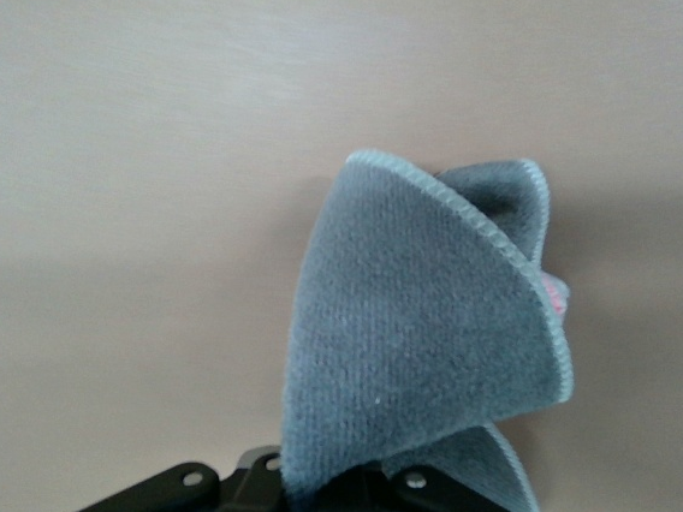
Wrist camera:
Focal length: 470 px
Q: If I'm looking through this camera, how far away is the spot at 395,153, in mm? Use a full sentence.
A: The estimated depth of the spot at 395,153 from the camera is 194mm.
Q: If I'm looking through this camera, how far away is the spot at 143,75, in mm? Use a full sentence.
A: The estimated depth of the spot at 143,75 from the camera is 201mm.
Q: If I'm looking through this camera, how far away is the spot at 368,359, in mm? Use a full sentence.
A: The estimated depth of the spot at 368,359 from the camera is 124mm.
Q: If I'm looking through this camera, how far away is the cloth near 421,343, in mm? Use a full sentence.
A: The estimated depth of the cloth near 421,343 from the camera is 130mm.
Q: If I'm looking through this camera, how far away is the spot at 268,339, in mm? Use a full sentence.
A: The estimated depth of the spot at 268,339 from the camera is 222mm.
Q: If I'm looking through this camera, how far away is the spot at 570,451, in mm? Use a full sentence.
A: The estimated depth of the spot at 570,451 from the camera is 215mm.
